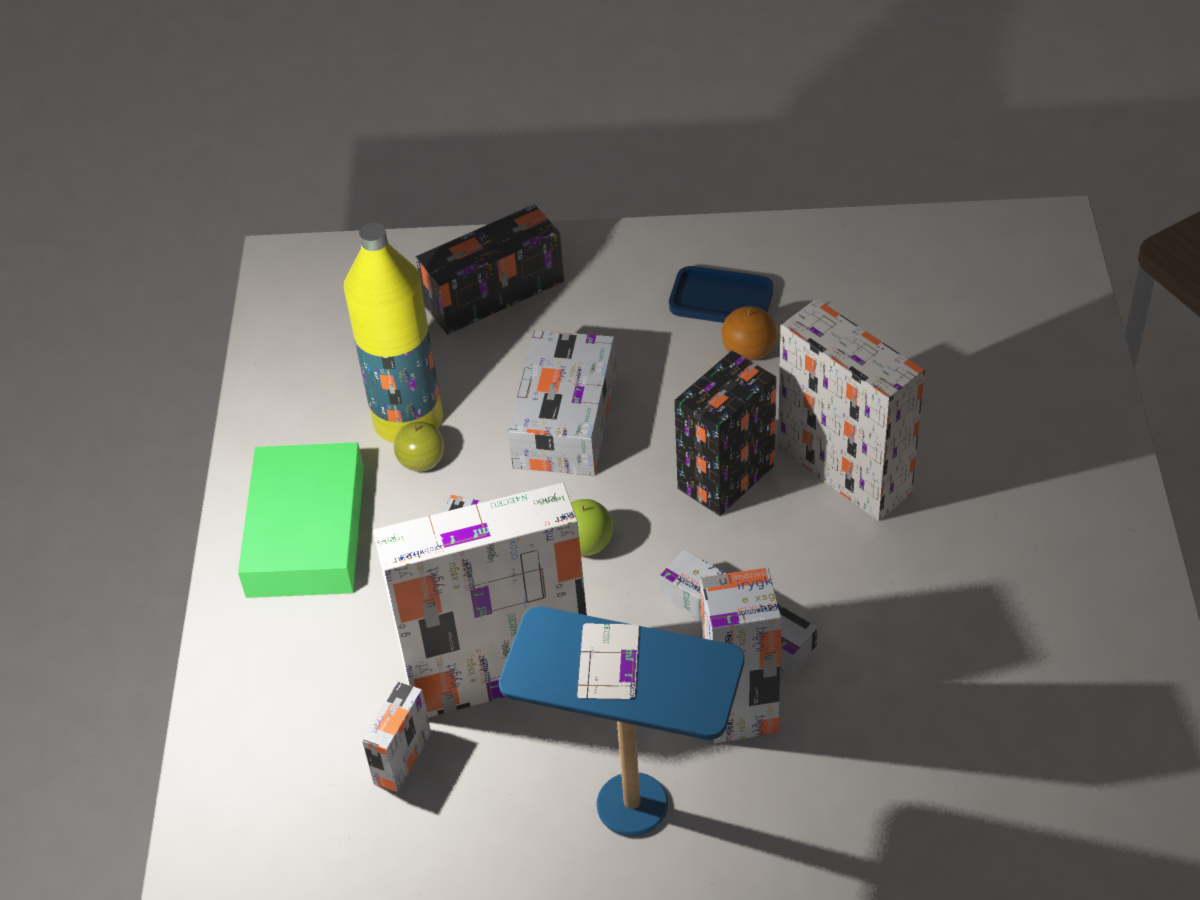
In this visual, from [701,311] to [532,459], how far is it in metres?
0.325

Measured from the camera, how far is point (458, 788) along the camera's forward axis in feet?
6.812

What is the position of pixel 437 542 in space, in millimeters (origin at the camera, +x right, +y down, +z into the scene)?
(-162, 92, 1953)

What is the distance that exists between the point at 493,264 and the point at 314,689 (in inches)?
24.25

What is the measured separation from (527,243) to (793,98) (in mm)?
1684

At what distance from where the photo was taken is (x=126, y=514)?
3.396 meters

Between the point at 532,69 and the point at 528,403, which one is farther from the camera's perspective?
the point at 532,69

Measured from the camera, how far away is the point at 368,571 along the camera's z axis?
2275 mm

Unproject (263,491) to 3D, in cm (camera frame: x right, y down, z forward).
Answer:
(-39.4, 4.9, 229.9)

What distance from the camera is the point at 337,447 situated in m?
2.338

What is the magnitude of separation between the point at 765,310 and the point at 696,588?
474mm

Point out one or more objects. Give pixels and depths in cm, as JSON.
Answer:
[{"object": "bottle", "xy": [391, 336], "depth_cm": 226.1}]

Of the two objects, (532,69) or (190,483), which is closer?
(190,483)

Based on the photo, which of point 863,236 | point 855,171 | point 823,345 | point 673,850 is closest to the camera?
point 673,850

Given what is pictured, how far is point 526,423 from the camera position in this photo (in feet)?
7.618

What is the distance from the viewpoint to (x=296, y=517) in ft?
7.447

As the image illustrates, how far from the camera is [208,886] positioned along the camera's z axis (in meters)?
2.015

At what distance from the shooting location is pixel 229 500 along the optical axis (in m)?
2.357
